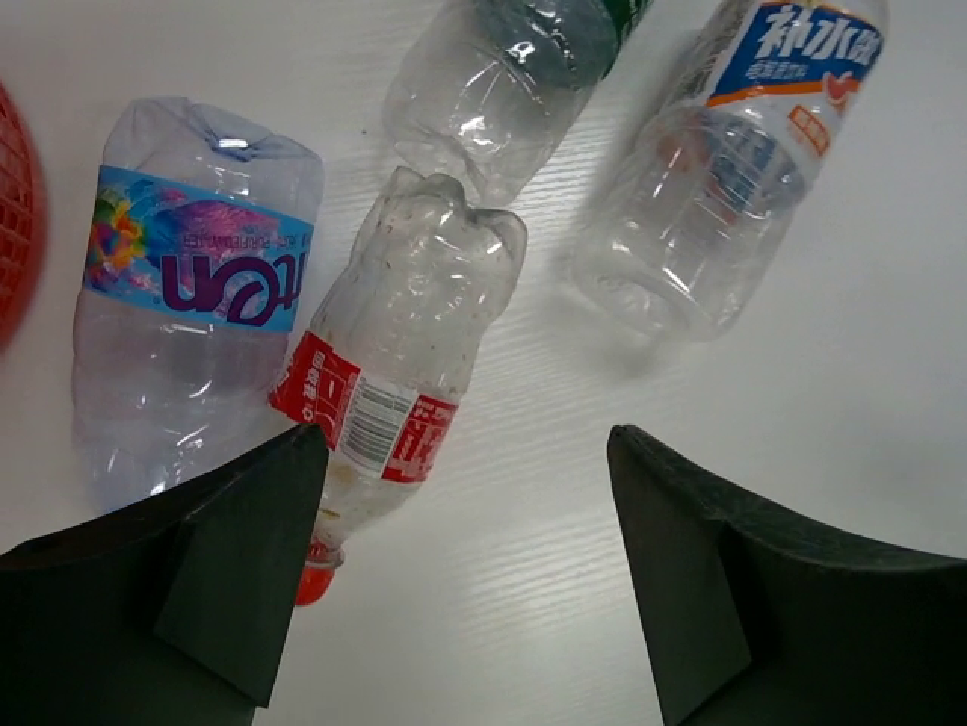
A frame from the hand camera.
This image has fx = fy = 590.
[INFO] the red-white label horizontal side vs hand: Left.
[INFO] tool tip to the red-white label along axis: 0.022 m.
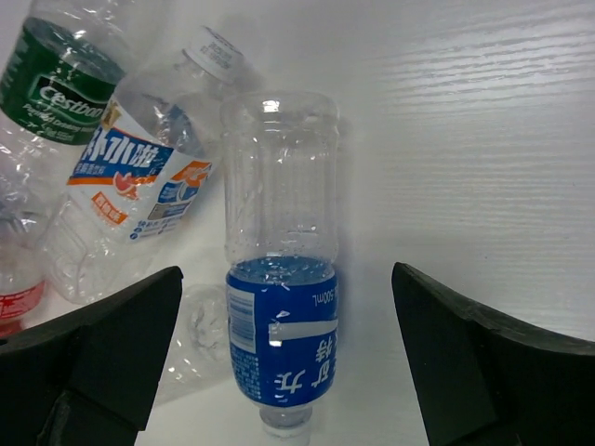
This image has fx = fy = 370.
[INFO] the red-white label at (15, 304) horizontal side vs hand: Left.
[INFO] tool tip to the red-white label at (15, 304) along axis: 0.067 m.
